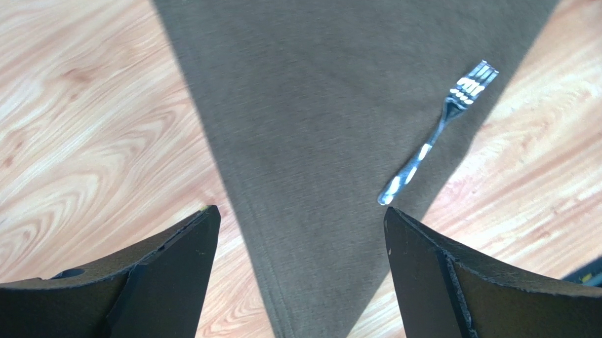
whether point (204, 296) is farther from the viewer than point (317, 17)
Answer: no
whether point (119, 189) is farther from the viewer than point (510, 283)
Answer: yes
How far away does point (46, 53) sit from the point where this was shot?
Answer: 307 millimetres
